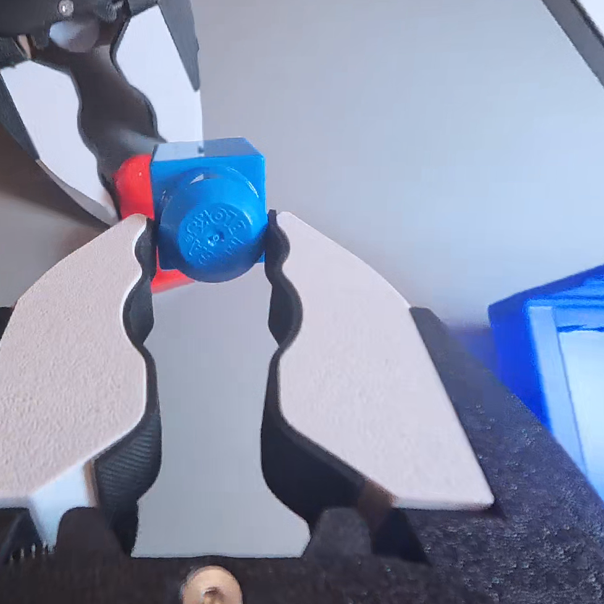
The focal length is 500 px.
camera to the blue one-stud block seen at (210, 211) longer than camera to the red block seen at (133, 185)?
no
Is the point at (478, 386) nearer to the point the photo was taken from than the point at (71, 125)?
yes
Depth reading at the point at (343, 442)? (in m) Just the number.
0.074
